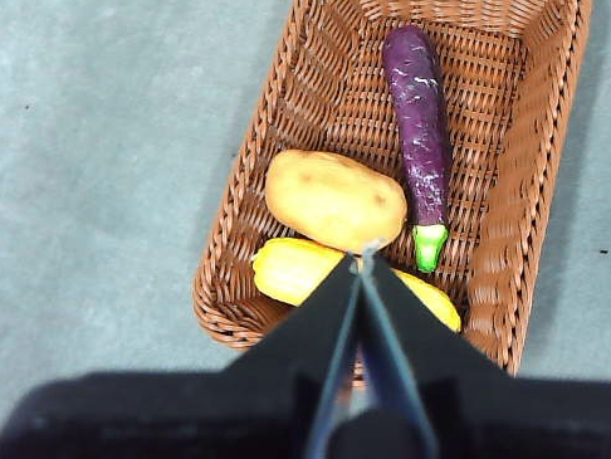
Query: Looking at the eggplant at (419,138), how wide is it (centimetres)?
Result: ~3.3 cm
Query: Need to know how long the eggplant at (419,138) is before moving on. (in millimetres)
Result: ~156 mm
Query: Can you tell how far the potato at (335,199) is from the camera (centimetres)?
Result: ~34.2 cm
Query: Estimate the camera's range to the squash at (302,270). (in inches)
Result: ~13.7 in
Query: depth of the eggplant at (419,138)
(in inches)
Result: ~14.6 in
